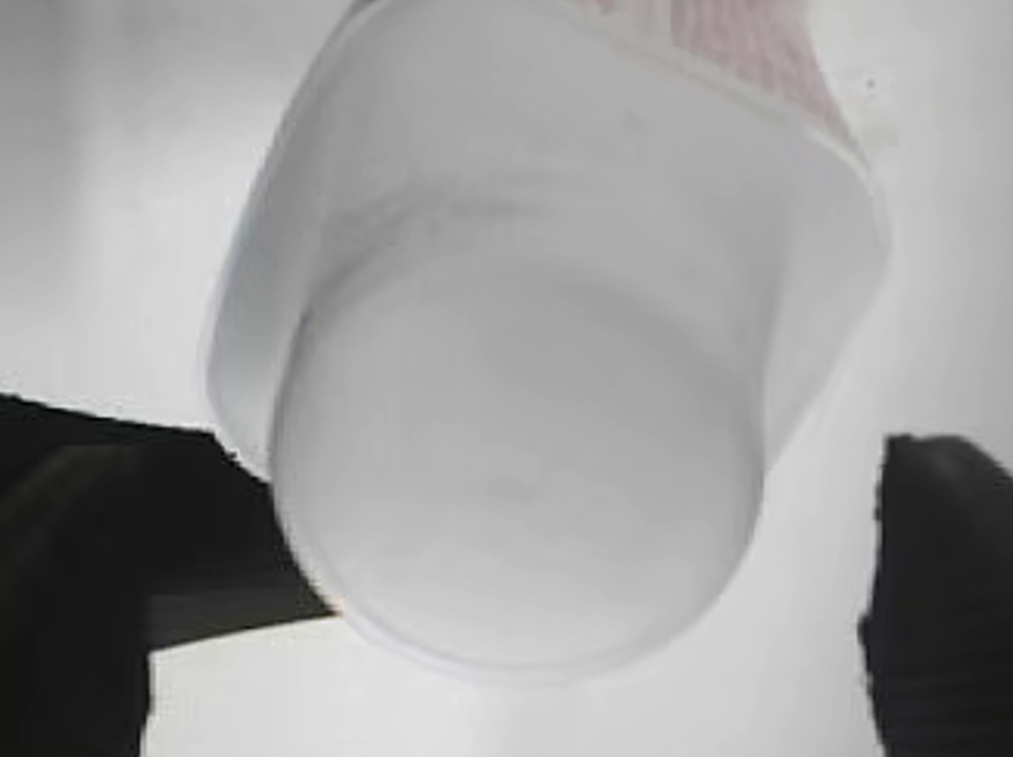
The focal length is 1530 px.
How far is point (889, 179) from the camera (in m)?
0.234
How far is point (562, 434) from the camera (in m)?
0.116
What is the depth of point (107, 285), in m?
0.252
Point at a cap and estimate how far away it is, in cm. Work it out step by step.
Location: (522, 437)
Edge pixels: (272, 435), (759, 510)
Span in pixels = sqrt((759 - 272)^2 + (510 - 435)^2) = 493 px
Actual span ≈ 3.8 cm
Distance = focal length * actual span / span in pixels = 1530 * 3.8 / 493 = 11.8 cm
